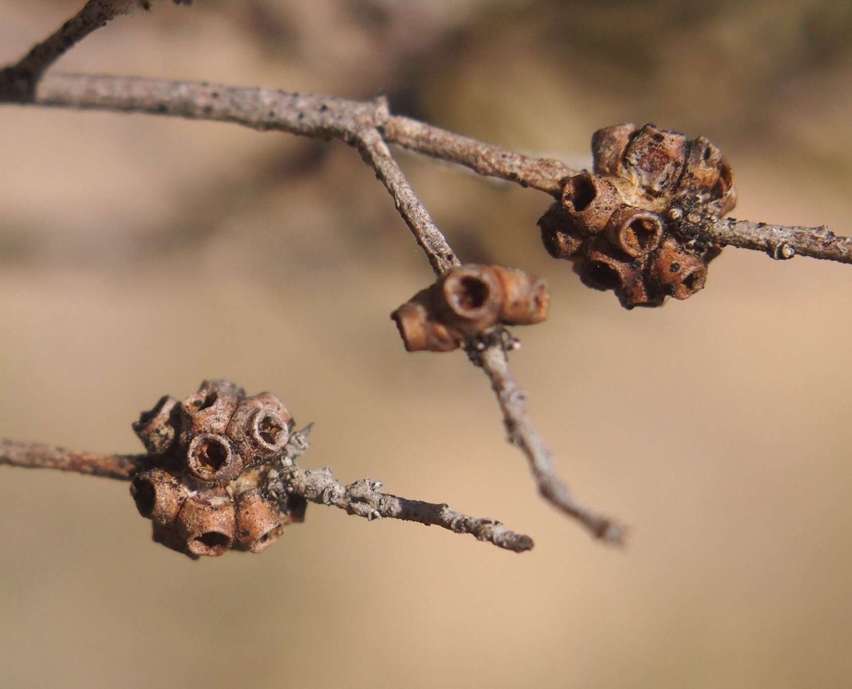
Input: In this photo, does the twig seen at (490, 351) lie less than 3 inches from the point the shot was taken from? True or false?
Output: true
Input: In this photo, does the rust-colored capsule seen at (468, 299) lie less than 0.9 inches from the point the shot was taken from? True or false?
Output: false
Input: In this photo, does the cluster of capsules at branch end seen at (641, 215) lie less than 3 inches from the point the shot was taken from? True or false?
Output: true
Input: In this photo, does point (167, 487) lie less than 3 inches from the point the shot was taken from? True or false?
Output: true
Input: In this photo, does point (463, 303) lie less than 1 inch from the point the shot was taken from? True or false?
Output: false
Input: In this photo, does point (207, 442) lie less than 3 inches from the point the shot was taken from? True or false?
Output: true
